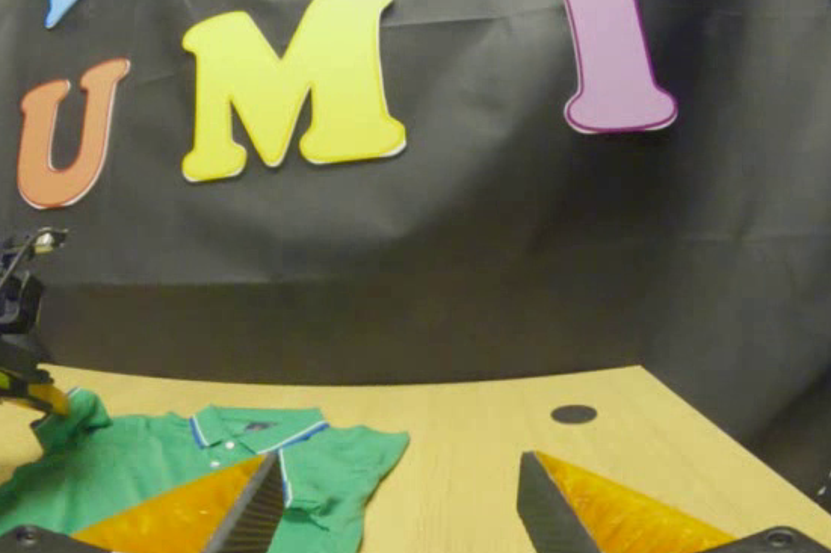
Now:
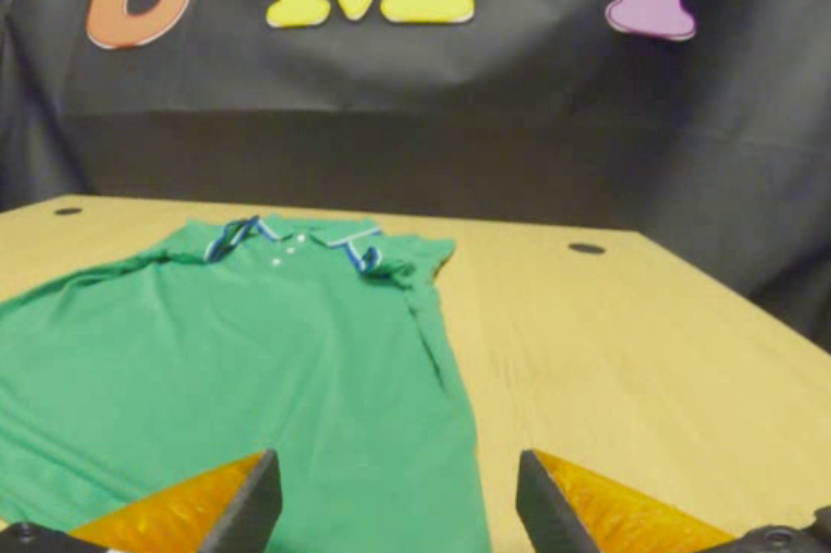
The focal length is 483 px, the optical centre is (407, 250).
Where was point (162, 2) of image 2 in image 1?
[82, 154]
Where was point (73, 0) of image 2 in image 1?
[3, 150]
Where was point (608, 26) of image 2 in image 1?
[569, 129]
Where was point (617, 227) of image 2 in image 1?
[616, 364]
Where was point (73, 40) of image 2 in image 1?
[7, 197]
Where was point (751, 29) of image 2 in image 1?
[741, 90]
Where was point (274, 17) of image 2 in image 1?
[190, 170]
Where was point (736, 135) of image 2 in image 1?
[745, 233]
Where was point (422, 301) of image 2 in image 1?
[337, 548]
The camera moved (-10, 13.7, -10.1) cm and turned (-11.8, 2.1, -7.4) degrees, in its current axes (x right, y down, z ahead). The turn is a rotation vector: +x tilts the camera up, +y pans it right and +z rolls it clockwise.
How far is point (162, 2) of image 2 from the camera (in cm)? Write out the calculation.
In image 1: (82, 154)
Lens distortion: too large to triangulate
Depth: about 73.2 cm
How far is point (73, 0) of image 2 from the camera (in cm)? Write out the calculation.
In image 1: (3, 150)
Lens distortion: too large to triangulate
Depth: about 73.5 cm
